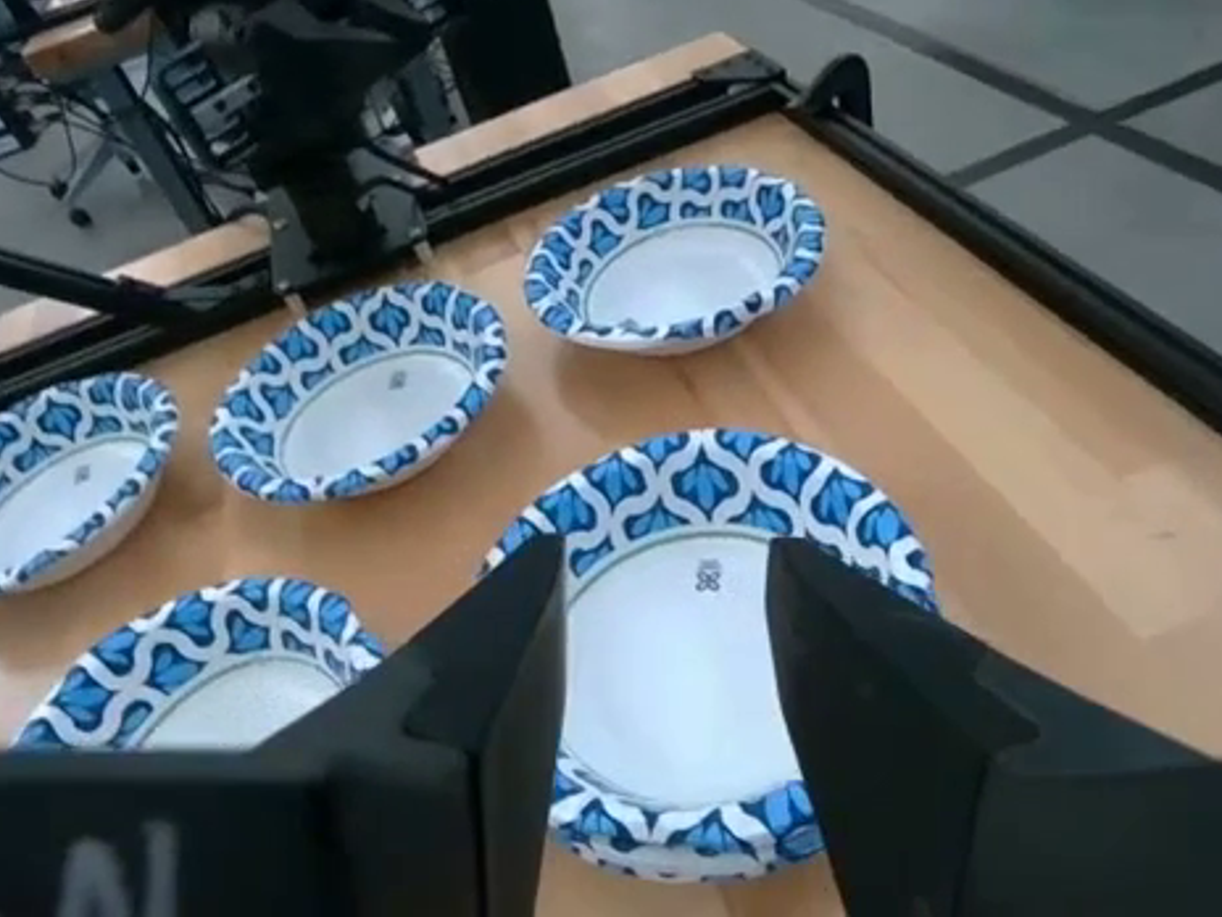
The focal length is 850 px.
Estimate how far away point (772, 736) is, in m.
0.318
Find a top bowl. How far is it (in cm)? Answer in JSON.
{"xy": [683, 254], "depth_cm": 58.7}
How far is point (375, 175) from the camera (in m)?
0.663
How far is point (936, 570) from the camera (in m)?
0.368
